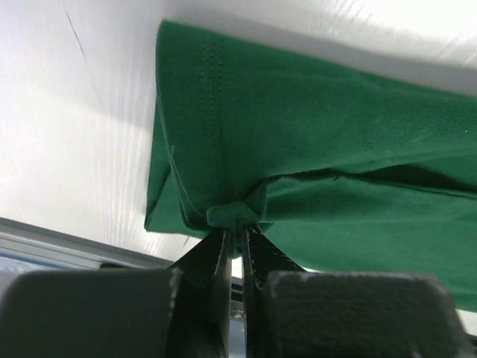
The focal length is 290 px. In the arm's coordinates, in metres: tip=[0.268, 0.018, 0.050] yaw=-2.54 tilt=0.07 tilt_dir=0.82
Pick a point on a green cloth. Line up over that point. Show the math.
Green cloth: pixel (350, 162)
Going straight down, the gripper lands at: (242, 163)
Gap right in the picture ≈ 0.054 m
Gap up in the picture ≈ 0.022 m
Picture right, in the arm's axes = (cos(yaw), sin(yaw)) = (cos(-2.54), sin(-2.54)) = (-0.824, -0.566)
Picture up, in the arm's axes = (-sin(yaw), cos(yaw)) = (0.566, -0.824)
Move = gap right × picture right + gap up × picture up = 0.054 × (-0.824, -0.566) + 0.022 × (0.566, -0.824) = (-0.032, -0.049) m
Goal = tip + move = (0.268, 0.018) + (-0.032, -0.049) = (0.236, -0.031) m
Length of the move = √((-0.032)² + (-0.049)²) = 0.059 m
Lined up already (within 0.02 m)? 0.059 ≥ 0.02, so no
